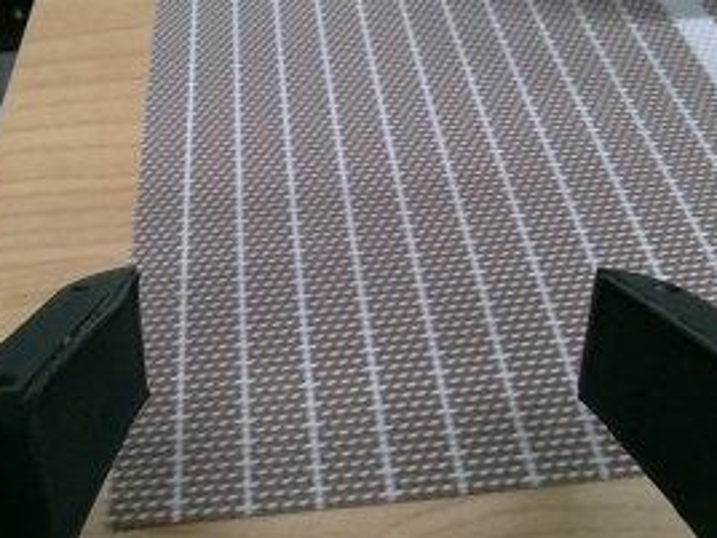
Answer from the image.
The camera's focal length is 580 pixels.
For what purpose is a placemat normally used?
A placemat is normally used to protect a table's surface from spills, heat and scratches during a meal.

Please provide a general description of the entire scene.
The camera looks across a woven brown and grey mat with pale stripes, which lies on a light wooden surface. Two dark gripper fingers extend inward from the left and right sides, and nothing is held between them. A whitish item is only partly visible in the upper right corner.

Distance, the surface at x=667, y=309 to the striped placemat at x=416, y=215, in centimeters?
As the crow flies, the surface at x=667, y=309 to the striped placemat at x=416, y=215 is 6.6 cm.

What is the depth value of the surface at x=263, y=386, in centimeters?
The scene depth at the surface at x=263, y=386 is 11.4 cm.

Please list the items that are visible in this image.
The image shows a woven mat with pale stripes, a light wooden surface, two dark gripper fingers, and a partly visible whitish item in the upper right corner.

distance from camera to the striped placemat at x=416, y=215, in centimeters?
The distance from the camera to the striped placemat at x=416, y=215 is 13.6 cm.

